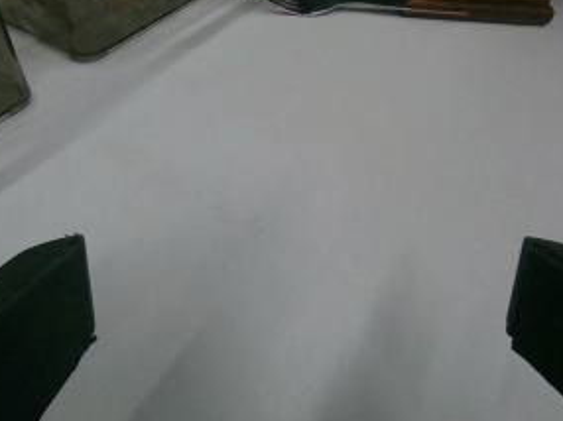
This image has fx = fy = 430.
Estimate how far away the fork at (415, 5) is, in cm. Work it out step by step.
True size: about 17.1 cm
Edge pixels: (280, 5), (550, 5)
Size in the image = 550 - 280 = 270 px
Distance = focal length * true size / size in the image = 430 * 17.1 / 270 = 27.2 cm
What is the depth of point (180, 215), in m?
0.156
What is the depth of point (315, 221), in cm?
16.0
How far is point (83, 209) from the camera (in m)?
0.153
